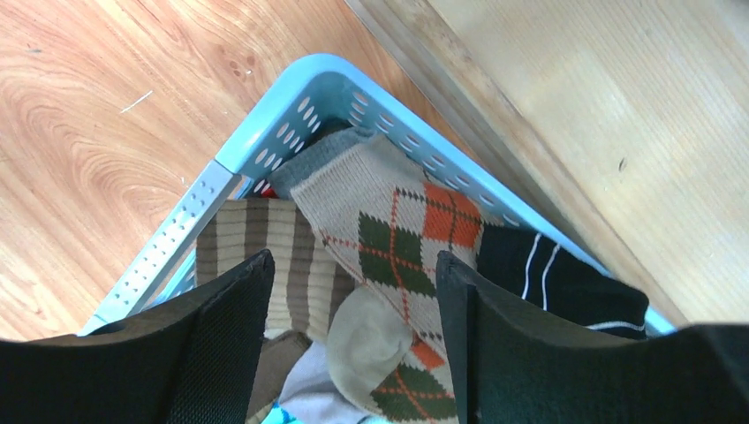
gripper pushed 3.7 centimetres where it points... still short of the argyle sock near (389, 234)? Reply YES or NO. NO
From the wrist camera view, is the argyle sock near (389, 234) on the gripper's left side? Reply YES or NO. NO
